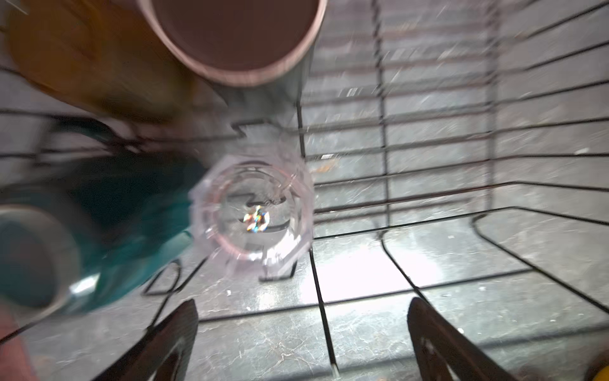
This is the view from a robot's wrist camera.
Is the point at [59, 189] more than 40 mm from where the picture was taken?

yes

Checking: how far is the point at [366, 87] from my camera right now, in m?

about 0.217 m

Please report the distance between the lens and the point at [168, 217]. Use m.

about 0.131 m

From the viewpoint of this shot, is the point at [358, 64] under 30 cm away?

yes

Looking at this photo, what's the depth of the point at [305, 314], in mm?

about 255 mm

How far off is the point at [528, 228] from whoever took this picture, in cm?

about 25.5 cm

